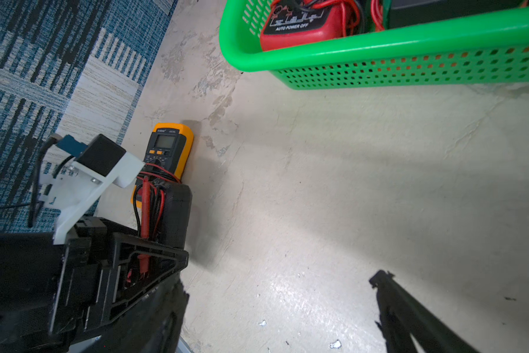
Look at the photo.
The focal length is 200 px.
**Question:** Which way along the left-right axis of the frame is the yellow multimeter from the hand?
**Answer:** left

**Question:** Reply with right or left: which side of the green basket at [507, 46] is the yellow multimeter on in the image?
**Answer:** left

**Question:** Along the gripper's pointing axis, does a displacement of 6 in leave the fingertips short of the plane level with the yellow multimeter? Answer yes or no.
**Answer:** Yes

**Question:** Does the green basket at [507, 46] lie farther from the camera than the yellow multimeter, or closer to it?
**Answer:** closer

